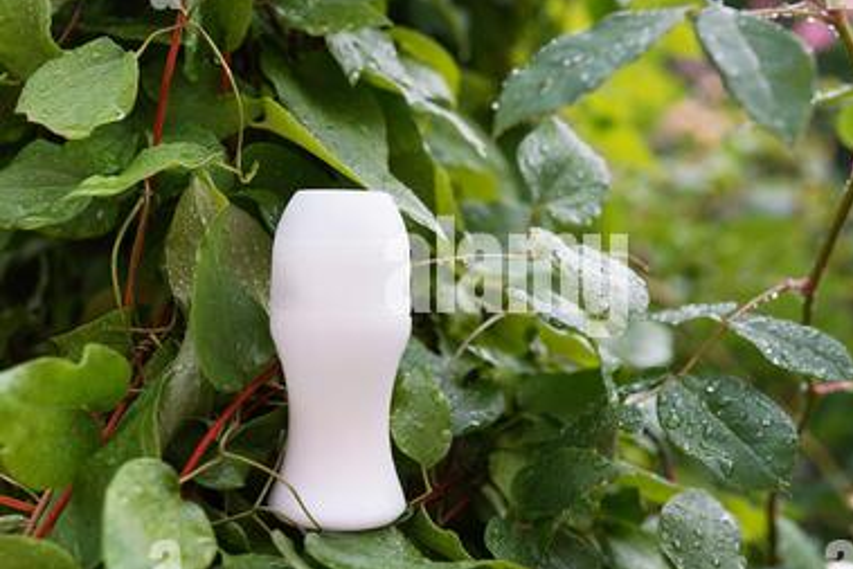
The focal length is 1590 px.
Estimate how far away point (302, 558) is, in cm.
46.7
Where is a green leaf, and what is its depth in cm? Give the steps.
Position in the image: (579, 64)
Endpoints: (496, 113), (685, 10)
Size in pixels = sqrt((685 - 496)^2 + (113 - 10)^2) = 215 px
True size: about 7.3 cm
Distance = focal length * true size / size in pixels = 1590 * 7.3 / 215 = 54.0 cm
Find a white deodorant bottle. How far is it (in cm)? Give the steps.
Position in the image: (338, 356)
Endpoints: (338, 527), (343, 194)
Size in pixels = sqrt((343 - 338)^2 + (527 - 194)^2) = 333 px
True size: about 9.8 cm
Distance = focal length * true size / size in pixels = 1590 * 9.8 / 333 = 46.8 cm
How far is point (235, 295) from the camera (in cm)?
48.3
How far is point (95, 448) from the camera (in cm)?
46.3
